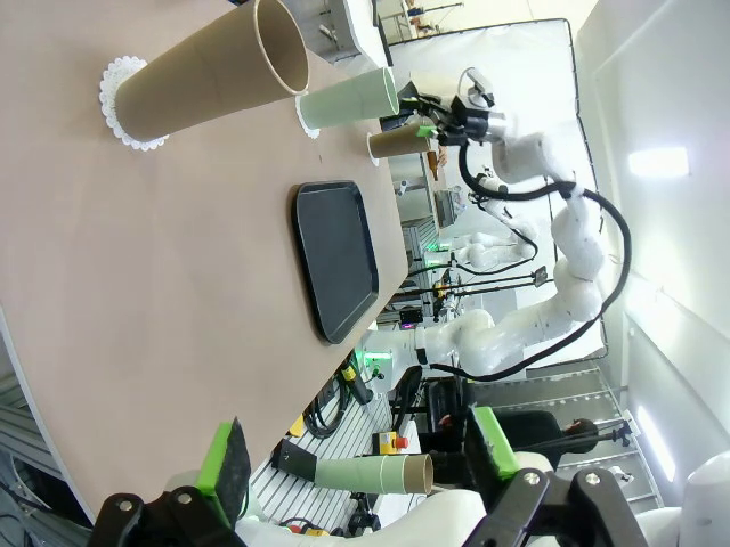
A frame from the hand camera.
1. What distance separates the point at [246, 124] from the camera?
19.7 in
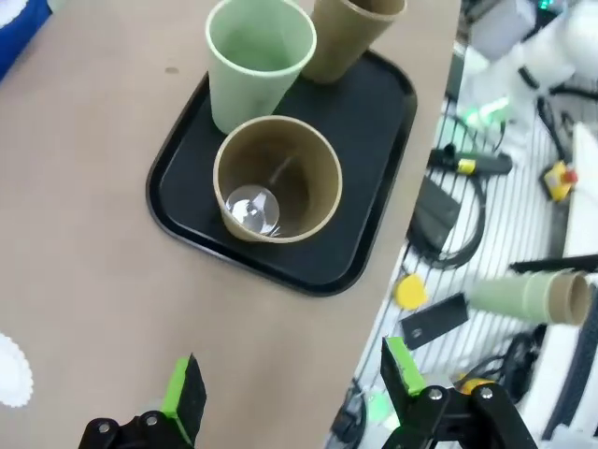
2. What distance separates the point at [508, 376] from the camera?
23.0 in
